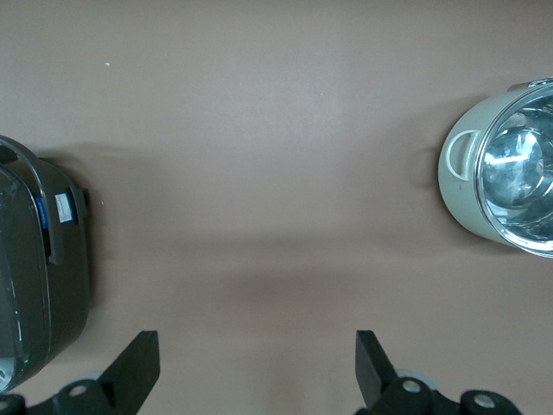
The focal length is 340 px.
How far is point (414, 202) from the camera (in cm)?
59.7
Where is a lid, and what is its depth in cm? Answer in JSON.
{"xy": [513, 176], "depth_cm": 55.8}
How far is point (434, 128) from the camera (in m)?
0.578
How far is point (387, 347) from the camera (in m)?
0.636
